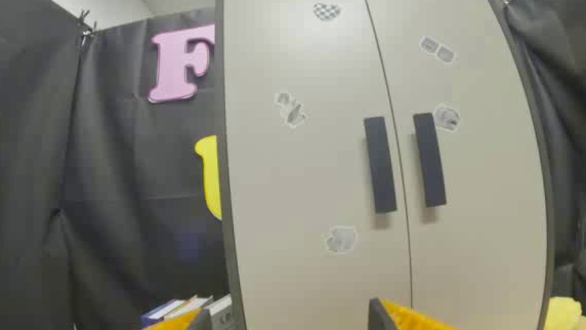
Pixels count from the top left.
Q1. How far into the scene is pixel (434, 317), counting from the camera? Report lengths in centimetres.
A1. ~41.5 centimeters.

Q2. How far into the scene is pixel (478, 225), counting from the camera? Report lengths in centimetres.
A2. ~41.9 centimeters.

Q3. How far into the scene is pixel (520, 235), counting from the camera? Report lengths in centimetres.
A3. ~39.5 centimeters.

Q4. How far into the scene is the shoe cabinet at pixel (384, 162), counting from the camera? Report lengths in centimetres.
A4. ~41.9 centimeters.

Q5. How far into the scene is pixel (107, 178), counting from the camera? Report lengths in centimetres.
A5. ~96.7 centimeters.

